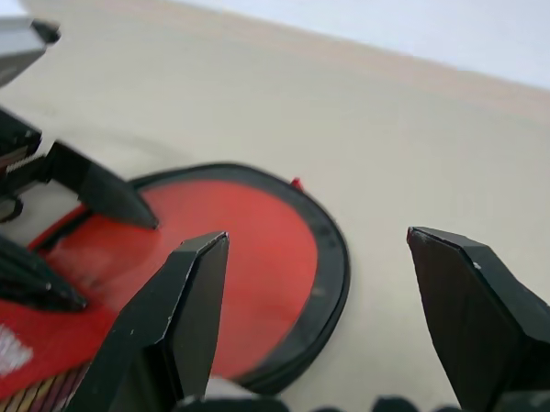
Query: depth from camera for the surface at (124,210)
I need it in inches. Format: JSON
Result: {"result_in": 8.7}
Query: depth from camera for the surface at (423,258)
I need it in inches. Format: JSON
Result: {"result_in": 3.7}
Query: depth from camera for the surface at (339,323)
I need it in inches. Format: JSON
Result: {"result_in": 7.7}
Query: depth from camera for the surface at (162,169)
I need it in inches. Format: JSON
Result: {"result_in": 11.1}
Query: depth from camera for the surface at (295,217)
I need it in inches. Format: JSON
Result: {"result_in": 9.5}
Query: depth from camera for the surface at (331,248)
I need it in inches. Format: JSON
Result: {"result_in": 8.8}
